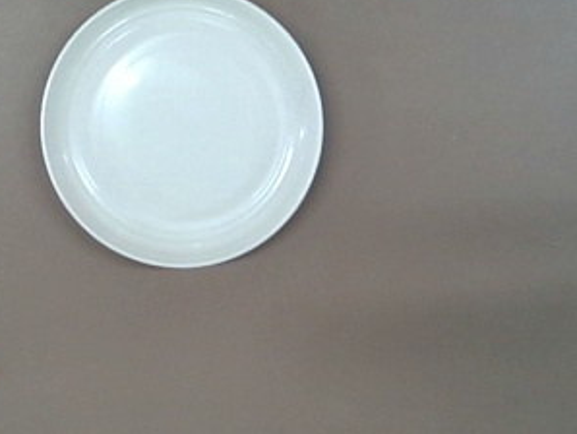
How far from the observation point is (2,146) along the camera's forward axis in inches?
20.99

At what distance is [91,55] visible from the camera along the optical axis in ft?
1.693

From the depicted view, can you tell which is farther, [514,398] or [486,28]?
[514,398]

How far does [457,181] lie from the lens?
1.871 ft

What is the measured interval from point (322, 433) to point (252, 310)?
0.111 meters

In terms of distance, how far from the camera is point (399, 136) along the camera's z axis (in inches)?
22.07

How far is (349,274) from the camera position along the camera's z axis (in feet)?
1.882

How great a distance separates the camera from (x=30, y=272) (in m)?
0.550

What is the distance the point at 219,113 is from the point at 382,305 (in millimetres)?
189

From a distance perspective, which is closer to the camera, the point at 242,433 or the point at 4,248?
the point at 4,248

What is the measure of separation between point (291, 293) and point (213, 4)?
8.63 inches

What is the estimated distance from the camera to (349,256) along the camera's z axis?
1.875 ft

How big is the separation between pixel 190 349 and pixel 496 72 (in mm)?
305

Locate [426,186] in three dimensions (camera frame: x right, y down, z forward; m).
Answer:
(0.100, -0.023, 0.569)

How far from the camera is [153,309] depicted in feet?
1.850

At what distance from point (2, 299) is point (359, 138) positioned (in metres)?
0.294

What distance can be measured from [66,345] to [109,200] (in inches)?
4.70

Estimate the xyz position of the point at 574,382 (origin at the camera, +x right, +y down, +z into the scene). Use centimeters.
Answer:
(21.5, 12.5, 60.3)

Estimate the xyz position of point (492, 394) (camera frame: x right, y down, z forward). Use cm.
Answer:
(15.3, 13.5, 59.9)

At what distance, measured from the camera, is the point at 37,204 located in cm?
54.2
